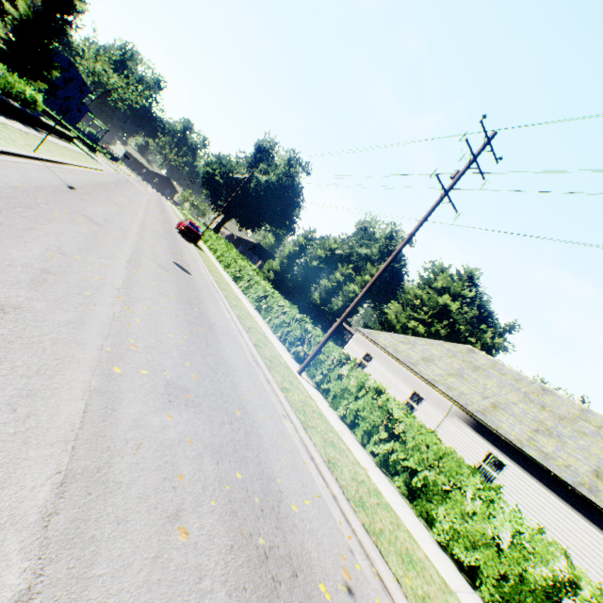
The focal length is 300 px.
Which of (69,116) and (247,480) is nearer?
(247,480)

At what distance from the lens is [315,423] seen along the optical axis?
7.86 m

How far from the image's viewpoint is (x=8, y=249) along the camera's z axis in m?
4.91

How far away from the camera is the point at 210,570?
267cm

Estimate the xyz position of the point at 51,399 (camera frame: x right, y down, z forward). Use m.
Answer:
(-2.52, 0.98, 3.04)

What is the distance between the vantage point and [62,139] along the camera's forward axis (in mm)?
25594

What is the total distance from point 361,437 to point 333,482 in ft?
15.9

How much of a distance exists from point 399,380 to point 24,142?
23.1 metres

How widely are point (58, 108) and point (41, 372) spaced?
72.4m

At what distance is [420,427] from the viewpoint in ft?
30.1

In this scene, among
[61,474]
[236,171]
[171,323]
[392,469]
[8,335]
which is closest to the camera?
[61,474]

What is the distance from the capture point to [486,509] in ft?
21.3

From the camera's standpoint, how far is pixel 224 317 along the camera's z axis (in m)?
11.5

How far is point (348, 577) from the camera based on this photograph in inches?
145

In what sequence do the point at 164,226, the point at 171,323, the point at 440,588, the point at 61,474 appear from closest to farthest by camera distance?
the point at 61,474, the point at 440,588, the point at 171,323, the point at 164,226

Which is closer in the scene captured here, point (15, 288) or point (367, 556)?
point (15, 288)

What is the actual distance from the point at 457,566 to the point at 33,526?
7.79 meters

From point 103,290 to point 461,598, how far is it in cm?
868

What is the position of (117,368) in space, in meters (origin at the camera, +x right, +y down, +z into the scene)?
(-2.56, 0.93, 4.18)

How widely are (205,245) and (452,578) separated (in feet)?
117

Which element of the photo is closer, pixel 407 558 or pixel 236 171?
pixel 407 558

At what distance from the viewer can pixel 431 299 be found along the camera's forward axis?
4931cm

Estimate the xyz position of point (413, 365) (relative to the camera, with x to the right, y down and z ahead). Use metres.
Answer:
(7.39, 4.21, 19.97)
